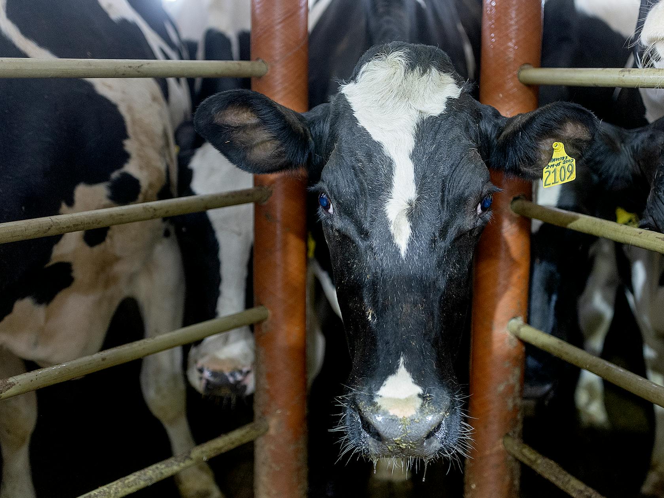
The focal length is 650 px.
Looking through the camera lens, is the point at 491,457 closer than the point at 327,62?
Yes

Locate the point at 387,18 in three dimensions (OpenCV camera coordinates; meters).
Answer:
(0.22, -0.89, 2.51)

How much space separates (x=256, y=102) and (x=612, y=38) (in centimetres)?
216

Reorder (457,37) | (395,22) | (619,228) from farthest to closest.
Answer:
(457,37)
(395,22)
(619,228)

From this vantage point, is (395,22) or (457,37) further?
(457,37)

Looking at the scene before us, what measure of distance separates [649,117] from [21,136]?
99.5 inches

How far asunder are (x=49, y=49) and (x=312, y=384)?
6.03 ft

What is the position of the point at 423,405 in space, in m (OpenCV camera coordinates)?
(0.22, 0.37, 1.54)

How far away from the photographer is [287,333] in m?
2.12

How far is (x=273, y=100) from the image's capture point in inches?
75.4

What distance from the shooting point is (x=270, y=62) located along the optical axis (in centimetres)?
200

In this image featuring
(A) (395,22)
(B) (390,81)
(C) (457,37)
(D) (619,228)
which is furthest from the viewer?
(C) (457,37)

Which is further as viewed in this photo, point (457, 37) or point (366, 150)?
point (457, 37)

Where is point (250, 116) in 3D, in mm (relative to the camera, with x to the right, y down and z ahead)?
(-236, -385, 1903)

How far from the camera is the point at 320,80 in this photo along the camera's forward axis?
2862mm

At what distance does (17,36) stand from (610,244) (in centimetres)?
266

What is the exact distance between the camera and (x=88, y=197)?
2666mm

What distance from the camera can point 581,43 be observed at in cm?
311

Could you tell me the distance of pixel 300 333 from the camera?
84.7 inches

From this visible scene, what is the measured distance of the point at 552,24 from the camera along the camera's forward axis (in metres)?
3.17

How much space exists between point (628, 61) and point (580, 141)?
5.13ft

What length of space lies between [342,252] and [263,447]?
2.54 ft

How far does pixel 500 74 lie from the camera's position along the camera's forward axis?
1.98 meters
